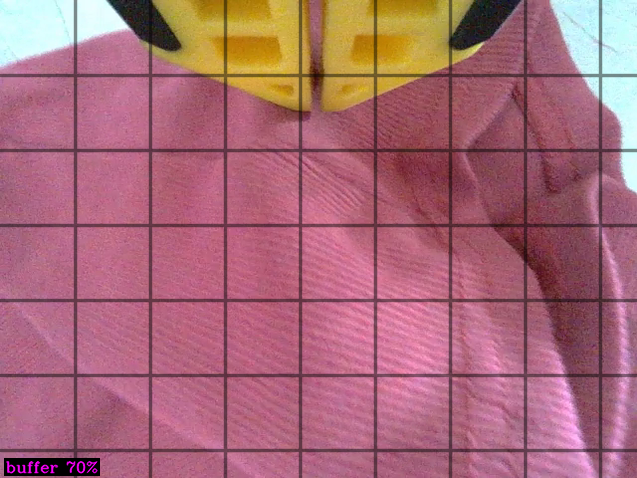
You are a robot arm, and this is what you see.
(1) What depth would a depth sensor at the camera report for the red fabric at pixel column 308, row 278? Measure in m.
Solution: Approx. 0.082 meters
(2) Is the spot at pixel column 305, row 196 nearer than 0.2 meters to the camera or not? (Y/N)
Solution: Y
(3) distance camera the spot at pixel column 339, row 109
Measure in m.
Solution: Approx. 0.087 meters
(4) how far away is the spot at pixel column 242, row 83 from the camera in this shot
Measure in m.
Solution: Approx. 0.074 meters
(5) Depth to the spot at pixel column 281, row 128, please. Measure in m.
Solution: Approx. 0.098 meters
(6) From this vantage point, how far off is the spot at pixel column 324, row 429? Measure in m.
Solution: Approx. 0.072 meters
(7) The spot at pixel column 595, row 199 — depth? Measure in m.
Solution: Approx. 0.093 meters
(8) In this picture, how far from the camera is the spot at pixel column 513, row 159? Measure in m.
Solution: Approx. 0.105 meters
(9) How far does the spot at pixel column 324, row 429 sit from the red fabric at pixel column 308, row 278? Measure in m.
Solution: Approx. 0.029 meters
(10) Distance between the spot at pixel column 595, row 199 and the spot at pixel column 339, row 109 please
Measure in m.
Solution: Approx. 0.065 meters
